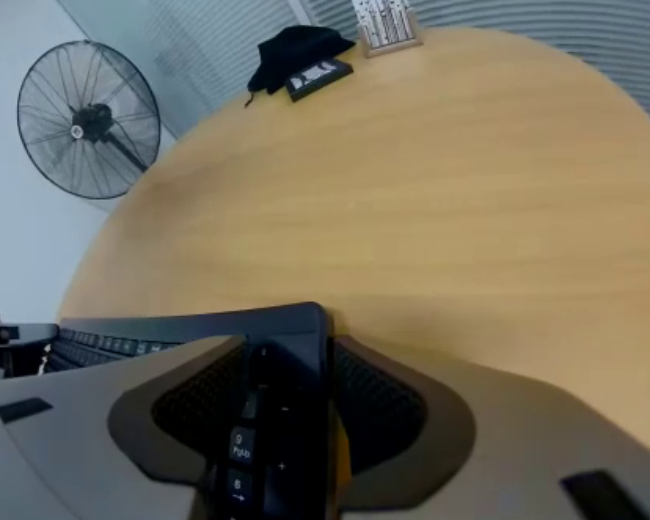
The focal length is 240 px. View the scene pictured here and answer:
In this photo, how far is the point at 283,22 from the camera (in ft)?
1.627

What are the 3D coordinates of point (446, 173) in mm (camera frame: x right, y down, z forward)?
(85, -56, 149)

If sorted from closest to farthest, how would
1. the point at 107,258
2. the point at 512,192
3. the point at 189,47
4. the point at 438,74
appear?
the point at 512,192 < the point at 438,74 < the point at 107,258 < the point at 189,47

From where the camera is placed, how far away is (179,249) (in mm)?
241

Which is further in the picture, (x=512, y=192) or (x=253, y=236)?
(x=253, y=236)

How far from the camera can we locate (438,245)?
0.423ft

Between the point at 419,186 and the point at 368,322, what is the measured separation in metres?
0.097

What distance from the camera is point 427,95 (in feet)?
0.662

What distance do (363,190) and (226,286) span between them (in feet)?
0.427

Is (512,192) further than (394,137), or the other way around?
(394,137)

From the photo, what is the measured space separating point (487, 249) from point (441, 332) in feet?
0.164

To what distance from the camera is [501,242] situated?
0.114 meters

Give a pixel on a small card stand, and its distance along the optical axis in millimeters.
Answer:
(383,7), 256 millimeters

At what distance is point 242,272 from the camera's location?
0.181 m

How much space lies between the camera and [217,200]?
261mm

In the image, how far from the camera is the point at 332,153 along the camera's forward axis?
21.5 cm

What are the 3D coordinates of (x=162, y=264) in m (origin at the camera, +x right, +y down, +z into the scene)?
(-0.187, 0.011, 0.240)

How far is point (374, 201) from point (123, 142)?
1.297 metres
